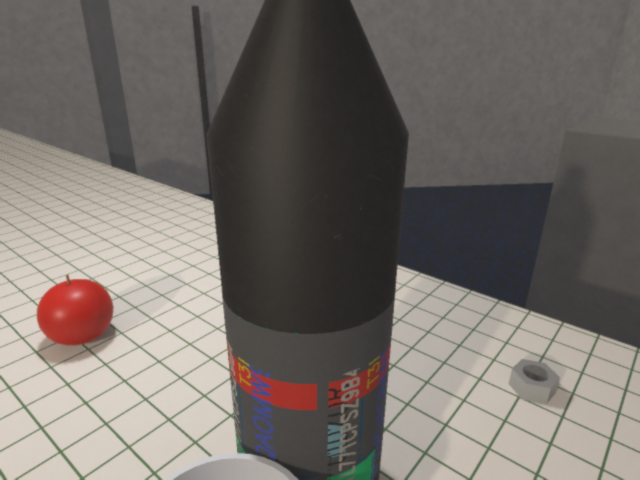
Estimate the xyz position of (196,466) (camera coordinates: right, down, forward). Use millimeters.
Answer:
(-61, 111, 222)

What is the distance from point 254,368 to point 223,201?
80 mm

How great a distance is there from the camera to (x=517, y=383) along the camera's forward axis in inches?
14.68

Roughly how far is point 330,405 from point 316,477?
0.047m

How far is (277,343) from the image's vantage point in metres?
0.196

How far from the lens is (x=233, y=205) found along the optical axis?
0.180 metres

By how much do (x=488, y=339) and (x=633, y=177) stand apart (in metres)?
1.104

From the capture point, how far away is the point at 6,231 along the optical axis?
26.73 inches

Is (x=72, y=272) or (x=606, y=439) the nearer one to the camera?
(x=606, y=439)

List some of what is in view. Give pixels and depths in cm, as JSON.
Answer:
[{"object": "nut", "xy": [532, 387], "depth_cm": 36.2}]

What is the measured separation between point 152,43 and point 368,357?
11.788ft

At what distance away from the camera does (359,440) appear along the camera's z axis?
0.229 metres

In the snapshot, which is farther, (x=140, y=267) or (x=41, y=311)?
(x=140, y=267)

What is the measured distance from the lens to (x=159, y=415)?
352 mm

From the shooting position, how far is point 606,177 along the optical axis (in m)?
1.291

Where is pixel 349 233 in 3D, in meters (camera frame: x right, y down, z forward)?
(0.012, -0.003, 0.176)

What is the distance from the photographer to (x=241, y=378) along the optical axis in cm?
21.9

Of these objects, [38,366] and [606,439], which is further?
[38,366]
